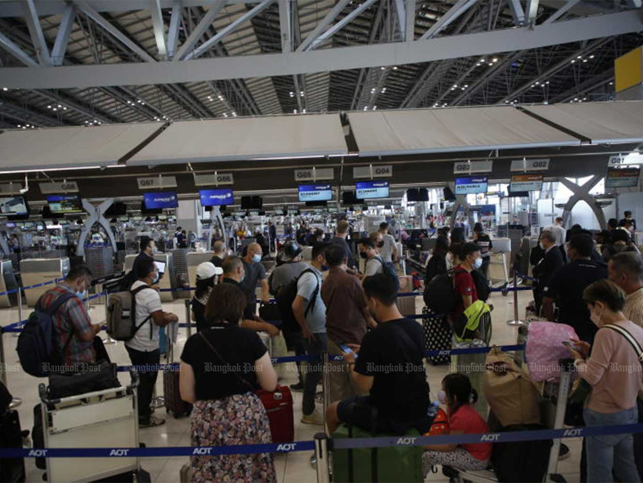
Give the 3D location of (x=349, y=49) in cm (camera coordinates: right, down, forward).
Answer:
(66, -452, 1116)

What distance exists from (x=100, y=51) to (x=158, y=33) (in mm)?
5252

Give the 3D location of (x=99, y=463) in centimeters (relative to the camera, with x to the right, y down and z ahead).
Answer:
(-165, 164, 350)

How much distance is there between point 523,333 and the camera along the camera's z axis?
4.42 m

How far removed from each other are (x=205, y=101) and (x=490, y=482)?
22083 millimetres

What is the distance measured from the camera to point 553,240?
22.9 feet

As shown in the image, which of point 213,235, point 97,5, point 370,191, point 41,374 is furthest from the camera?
point 213,235

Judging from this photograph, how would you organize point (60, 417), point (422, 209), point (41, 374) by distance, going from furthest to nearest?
point (422, 209) → point (41, 374) → point (60, 417)

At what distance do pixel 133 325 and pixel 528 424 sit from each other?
3559 mm

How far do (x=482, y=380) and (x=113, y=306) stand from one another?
3.74 meters

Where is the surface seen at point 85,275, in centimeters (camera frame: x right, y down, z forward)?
(-216, 31, 432)

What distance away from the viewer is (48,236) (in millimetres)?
32664

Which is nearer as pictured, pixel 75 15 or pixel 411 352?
pixel 411 352

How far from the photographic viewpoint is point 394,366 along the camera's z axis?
2720 mm

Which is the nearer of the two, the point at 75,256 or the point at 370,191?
the point at 370,191

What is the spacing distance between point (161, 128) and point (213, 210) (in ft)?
35.1

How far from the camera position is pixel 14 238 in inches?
1126

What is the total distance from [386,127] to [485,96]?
70.3 ft

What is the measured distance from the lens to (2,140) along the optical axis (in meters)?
7.83

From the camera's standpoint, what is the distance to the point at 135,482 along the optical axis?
3.97 meters

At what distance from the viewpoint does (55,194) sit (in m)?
11.6

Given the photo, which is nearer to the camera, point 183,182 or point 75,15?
point 75,15

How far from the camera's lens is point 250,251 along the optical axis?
6474 millimetres
